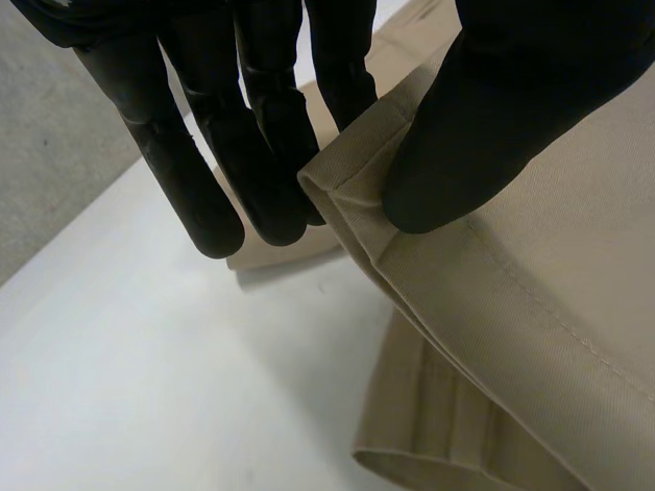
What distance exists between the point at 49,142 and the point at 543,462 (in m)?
0.679

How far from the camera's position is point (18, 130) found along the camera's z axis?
0.552 meters

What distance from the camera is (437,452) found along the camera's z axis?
15.4 cm

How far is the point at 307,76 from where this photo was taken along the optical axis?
1.703ft

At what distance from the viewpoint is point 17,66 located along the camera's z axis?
0.532 meters

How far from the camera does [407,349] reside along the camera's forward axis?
18.2cm

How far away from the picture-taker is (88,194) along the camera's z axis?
2.048 feet

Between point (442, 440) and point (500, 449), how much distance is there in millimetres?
21

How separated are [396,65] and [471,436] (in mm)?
356

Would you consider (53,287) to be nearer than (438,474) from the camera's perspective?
No

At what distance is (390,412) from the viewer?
0.545 feet

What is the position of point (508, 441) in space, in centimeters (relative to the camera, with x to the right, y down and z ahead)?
(6.8, 7.3, 15.1)

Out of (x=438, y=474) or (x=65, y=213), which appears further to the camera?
(x=65, y=213)

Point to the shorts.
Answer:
[513,310]

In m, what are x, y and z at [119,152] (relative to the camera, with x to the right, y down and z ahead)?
(-0.324, -0.145, 0.635)

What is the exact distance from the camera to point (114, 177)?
0.638 m

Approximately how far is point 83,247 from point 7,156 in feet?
0.568

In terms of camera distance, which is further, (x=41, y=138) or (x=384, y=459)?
(x=41, y=138)
